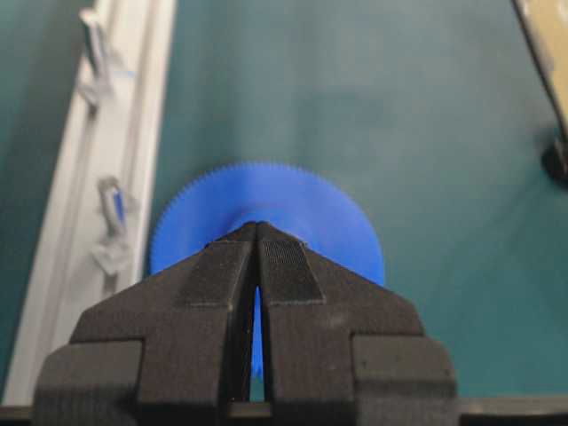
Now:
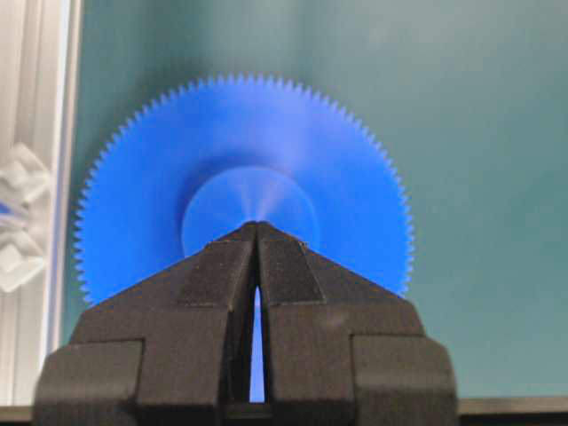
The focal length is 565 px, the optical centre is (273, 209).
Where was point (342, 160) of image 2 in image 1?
[333, 210]
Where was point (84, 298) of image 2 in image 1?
hidden
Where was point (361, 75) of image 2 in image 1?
[342, 166]
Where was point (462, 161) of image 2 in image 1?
[416, 219]
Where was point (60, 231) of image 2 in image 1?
[143, 245]
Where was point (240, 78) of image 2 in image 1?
[261, 163]
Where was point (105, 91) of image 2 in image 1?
[173, 170]
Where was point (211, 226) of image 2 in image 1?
hidden
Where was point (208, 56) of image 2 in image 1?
[241, 151]
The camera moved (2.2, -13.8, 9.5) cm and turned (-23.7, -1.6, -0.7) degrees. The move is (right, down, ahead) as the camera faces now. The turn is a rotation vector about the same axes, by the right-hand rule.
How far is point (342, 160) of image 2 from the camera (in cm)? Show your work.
Same point in image 1: (333, 210)
Lens distortion: small
Without the rotation = (333, 210) rotated by (23.7, 1.6, 0.7) degrees = (357, -37)
Shift in y = -37 - 160 = -197 px
Pixels from centre = -37 - 209 = -246 px
Depth = (focal length * move down - pixels from centre * move ahead) / shift = (565 * (-13.8) - (-246) * 9.5) / (-197) = (-7797 - (-2337)) / (-197) = -5460 / (-197) = 27.7 cm
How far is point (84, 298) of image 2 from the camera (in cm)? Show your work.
Same point in image 1: hidden, so can't triangulate
Estimated depth: about 26.2 cm
